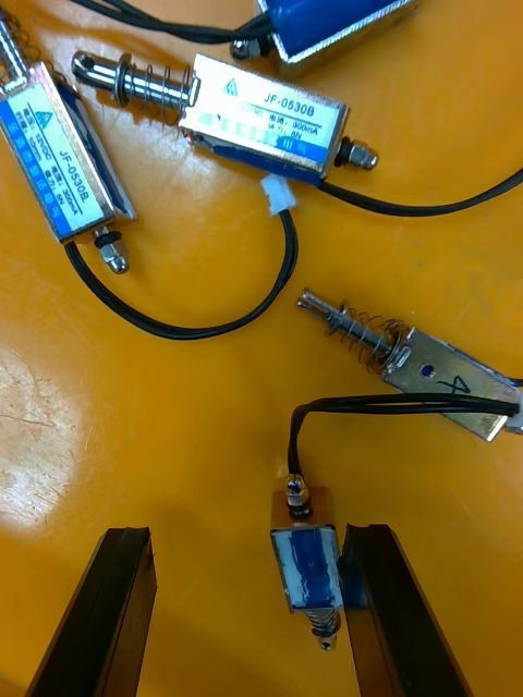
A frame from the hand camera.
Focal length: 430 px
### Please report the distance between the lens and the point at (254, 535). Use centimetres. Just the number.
12.0

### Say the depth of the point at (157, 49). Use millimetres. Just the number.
89

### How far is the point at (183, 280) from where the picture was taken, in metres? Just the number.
0.101

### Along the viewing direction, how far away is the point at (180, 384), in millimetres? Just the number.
109

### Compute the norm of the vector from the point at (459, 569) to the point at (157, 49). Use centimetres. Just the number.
15.3

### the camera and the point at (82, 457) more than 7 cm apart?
yep

